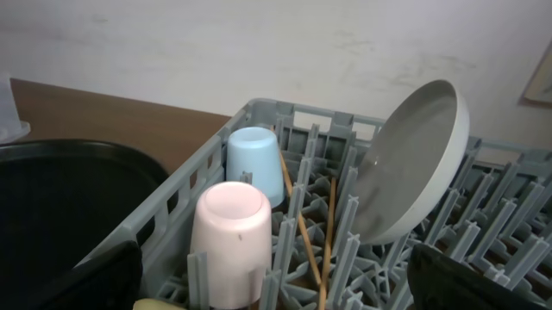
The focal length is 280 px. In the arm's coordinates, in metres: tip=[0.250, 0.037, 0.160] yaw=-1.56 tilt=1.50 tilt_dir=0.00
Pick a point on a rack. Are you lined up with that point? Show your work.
Rack: at (165, 216)
Spot straight below the gripper: below the image
Gap right in the image ~ -0.085 m
Gap up in the image ~ 0.117 m
Image right, in the arm's axes = (cos(yaw), sin(yaw)) = (cos(-1.56), sin(-1.56)) = (0.011, -1.000)
Image up, in the arm's axes = (-sin(yaw), cos(yaw)) = (1.000, 0.011)
Move = gap right * image right + gap up * image up = -0.085 * (0.011, -1.000) + 0.117 * (1.000, 0.011) = (0.116, 0.086) m
Goal = tip + move = (0.250, 0.037) + (0.116, 0.086) = (0.366, 0.123) m
Distance to move = sqrt(0.116**2 + 0.086**2) = 0.144 m
Lined up (within 0.02 m)? 0.144 >= 0.02, so no
